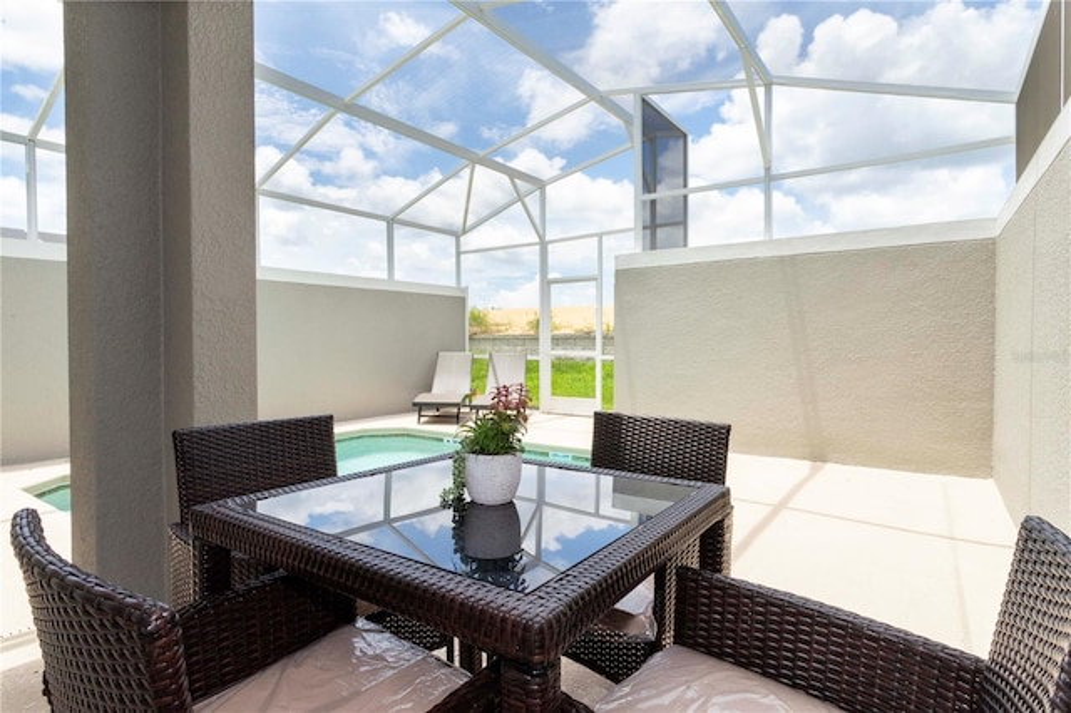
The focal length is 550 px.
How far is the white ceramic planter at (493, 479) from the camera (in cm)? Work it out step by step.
Edge pixels: (464, 479), (520, 479)
Real size ≈ 15.8 cm
Size in the image = 520 - 464 = 56 px
Depth = focal length × real size / size in the image = 550 × 15.8 / 56 = 155.2 cm
